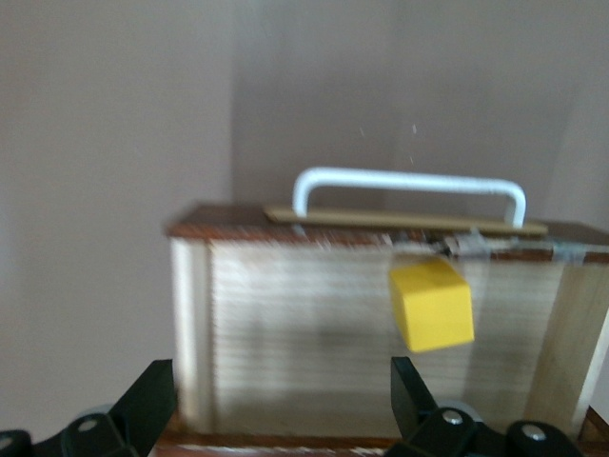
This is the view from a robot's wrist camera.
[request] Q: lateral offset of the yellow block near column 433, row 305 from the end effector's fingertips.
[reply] 10.1 centimetres right
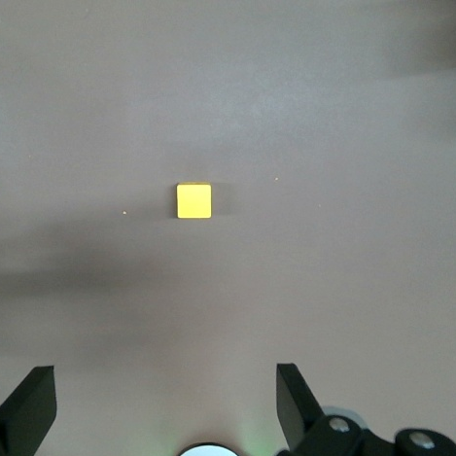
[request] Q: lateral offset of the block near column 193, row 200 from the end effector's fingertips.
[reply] 1.9 centimetres right
